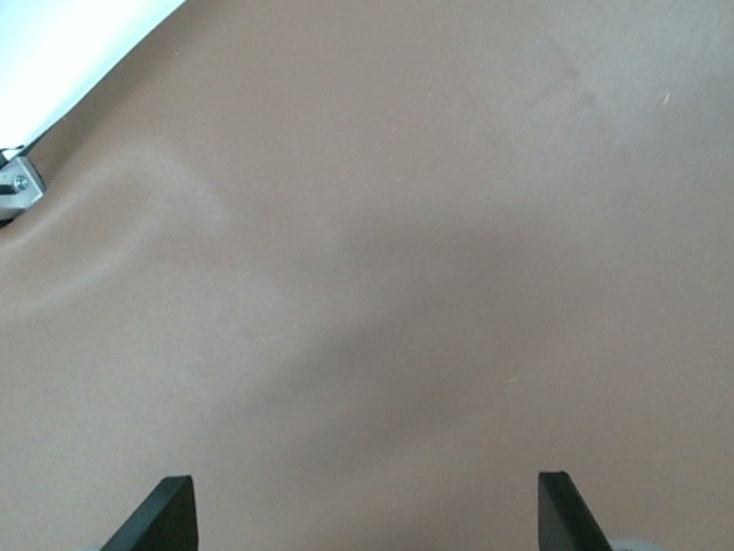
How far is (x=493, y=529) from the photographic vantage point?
0.467 m

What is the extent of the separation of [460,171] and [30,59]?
36.5cm

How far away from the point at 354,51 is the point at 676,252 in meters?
0.274

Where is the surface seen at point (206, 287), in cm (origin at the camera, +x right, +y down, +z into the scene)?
(-13.2, 1.0, 49.1)

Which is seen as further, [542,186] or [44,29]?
[44,29]

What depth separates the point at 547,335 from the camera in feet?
1.412

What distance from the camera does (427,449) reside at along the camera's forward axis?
0.471m

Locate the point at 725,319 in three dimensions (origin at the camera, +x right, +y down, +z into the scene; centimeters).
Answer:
(25.8, 3.1, 39.9)

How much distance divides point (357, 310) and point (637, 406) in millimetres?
225

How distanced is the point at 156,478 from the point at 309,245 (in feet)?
0.854

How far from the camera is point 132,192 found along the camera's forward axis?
49.1 cm

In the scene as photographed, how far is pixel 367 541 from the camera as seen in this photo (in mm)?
496

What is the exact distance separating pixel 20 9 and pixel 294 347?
1.159 feet

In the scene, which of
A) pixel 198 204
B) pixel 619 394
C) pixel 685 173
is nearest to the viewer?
pixel 685 173

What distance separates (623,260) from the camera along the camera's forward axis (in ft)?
1.335

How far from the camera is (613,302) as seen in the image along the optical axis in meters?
0.414

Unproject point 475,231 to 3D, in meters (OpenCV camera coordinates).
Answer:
(0.081, -0.033, 0.430)

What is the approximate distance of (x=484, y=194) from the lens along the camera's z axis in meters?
0.424

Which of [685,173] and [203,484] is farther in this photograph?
[203,484]

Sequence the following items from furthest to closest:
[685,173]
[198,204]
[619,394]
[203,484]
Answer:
[203,484] → [198,204] → [619,394] → [685,173]

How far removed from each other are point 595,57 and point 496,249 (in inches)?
5.92

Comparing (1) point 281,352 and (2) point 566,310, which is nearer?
(2) point 566,310

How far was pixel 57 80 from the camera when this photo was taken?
488 mm
